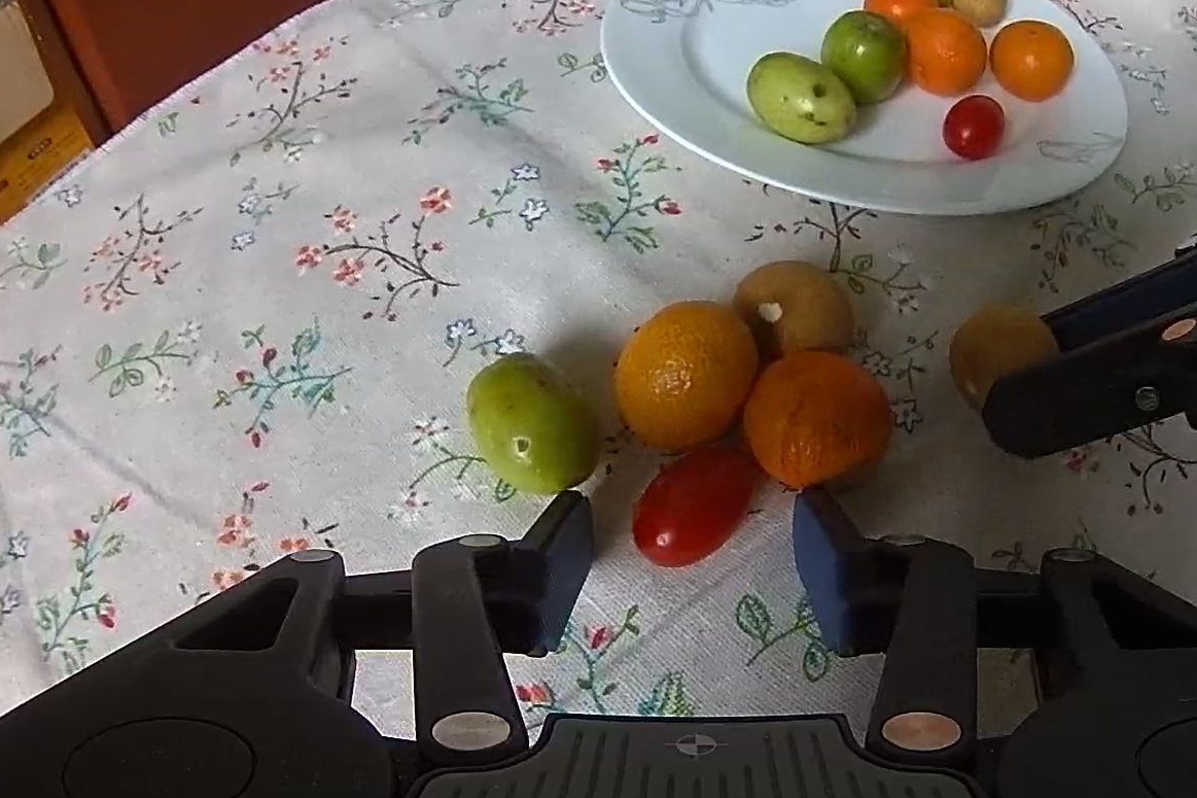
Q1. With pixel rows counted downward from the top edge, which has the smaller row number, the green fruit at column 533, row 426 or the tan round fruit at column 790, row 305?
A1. The tan round fruit

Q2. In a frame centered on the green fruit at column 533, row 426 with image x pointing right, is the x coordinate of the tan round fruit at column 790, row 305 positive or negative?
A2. Positive

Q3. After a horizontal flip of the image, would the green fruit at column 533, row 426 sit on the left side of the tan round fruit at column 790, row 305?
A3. No

